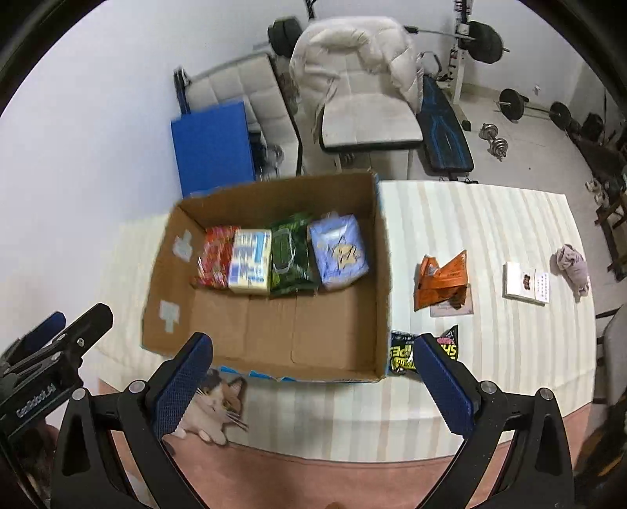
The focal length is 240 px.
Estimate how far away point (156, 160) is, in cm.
65.5
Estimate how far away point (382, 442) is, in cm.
26.8
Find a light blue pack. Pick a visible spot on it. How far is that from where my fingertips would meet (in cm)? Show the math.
Where the fingertips would meet: at (314, 332), depth ≈ 12.9 cm
Light blue pack: at (339, 251), depth ≈ 33.2 cm
Ahead = object depth − fingertip depth = 33.2 − 12.9 = 20.3 cm
Right of the fingertips ≈ 3.6 cm
Down from the fingertips ≈ -5.7 cm
Total distance = √(ahead² + right² + down²) = √(20.3² + 3.6² + (-5.7)²) = 21.4 cm
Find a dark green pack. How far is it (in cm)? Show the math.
Pixel: (292, 255)
Opposite edges: (288, 217), (295, 294)
Apparent span = √((295 − 288)² + (294 − 217)²) = 77 px
True span ≈ 11.4 cm
Depth = focal length × true span ÷ apparent span = 240 × 11.4 ÷ 77 = 35.5 cm
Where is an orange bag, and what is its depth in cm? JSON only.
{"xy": [443, 280], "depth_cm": 29.6}
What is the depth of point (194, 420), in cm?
32.2
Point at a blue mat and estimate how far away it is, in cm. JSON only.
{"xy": [214, 149], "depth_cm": 75.0}
